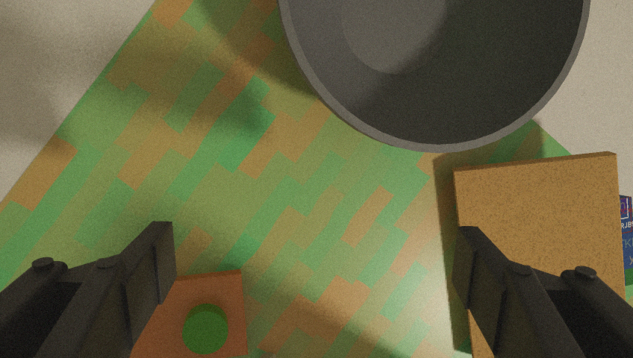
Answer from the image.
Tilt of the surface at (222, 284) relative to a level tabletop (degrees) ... 0 deg
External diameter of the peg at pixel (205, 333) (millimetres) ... 19 mm
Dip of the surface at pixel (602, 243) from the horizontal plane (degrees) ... 24 deg
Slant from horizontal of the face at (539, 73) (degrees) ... 80 deg
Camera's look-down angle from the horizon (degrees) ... 78 deg
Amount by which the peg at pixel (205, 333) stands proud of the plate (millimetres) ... 10 mm
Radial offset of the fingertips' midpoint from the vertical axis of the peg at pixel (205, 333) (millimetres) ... 62 mm
